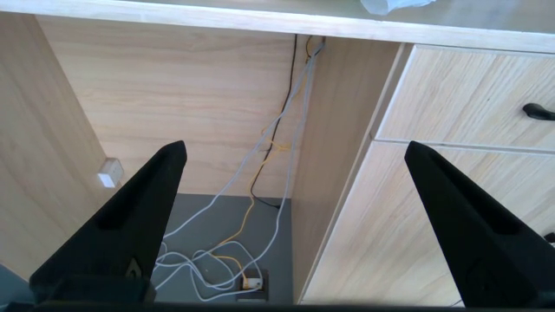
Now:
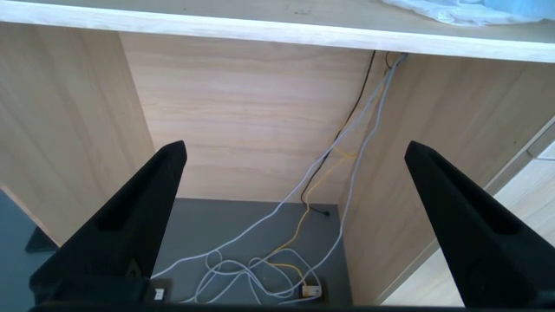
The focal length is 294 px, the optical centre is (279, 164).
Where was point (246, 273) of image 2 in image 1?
[188, 265]
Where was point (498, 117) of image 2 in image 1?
[360, 101]
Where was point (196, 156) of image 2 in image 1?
[140, 148]
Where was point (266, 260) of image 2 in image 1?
[211, 252]
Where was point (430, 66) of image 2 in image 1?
[334, 54]
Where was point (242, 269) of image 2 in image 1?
[184, 261]
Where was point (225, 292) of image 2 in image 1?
[164, 283]
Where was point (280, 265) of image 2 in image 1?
[223, 257]
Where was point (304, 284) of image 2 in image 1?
[244, 276]
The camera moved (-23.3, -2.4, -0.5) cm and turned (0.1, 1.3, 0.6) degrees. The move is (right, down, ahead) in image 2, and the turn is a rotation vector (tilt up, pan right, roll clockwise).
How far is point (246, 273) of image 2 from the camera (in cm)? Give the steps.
In image 1: (188, 265)
Lens distortion: small
Corrected for the turn = (188, 265) rotated by (-0.1, -1.3, -0.6) degrees = (182, 267)
Shift in x = 182 - 246 = -64 px
Pixels from centre = 182 - 279 = -97 px
Depth = (focal length · move right - pixels from centre · move ahead) / shift = (294 · (-23.3) - (-97) · (-0.5)) / (-64) = (-6850.2 - 48.5) / (-64) = -6898.7 / (-64) = 107.8 cm
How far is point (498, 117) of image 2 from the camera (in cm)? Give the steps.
In image 1: (360, 101)
Lens distortion: small
Corrected for the turn = (360, 101) rotated by (-0.1, -1.3, -0.6) degrees = (352, 101)
Shift in x = 352 - 498 = -146 px
Pixels from centre = 352 - 279 = 73 px
Depth = (focal length · move right - pixels from centre · move ahead) / shift = (294 · (-23.3) - 73 · (-0.5)) / (-146) = (-6850.2 - (-36.5)) / (-146) = -6813.7 / (-146) = 46.7 cm
